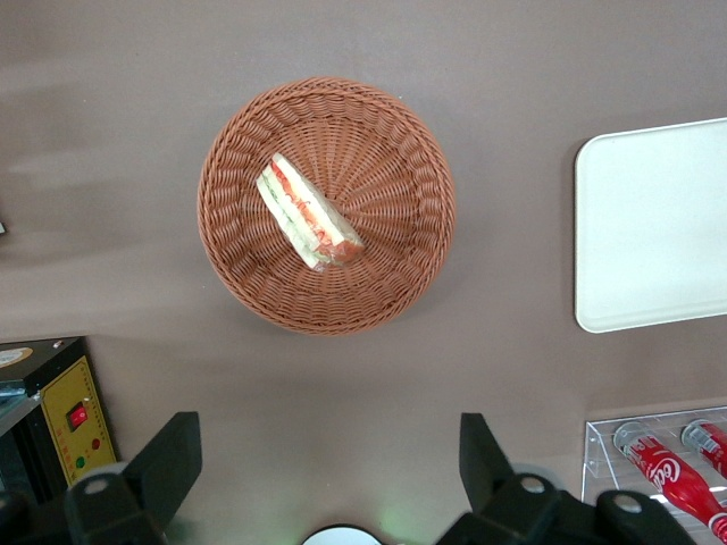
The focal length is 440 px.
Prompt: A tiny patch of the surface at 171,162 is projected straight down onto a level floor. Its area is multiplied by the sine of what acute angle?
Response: Approx. 90 deg.

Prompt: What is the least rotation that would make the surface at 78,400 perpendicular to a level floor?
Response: Approx. 2 deg.

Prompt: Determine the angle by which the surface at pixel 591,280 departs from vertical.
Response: Approx. 88 deg.

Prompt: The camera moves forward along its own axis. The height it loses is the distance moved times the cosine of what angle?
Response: Approx. 16 deg.

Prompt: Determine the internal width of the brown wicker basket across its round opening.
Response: Approx. 273 mm.

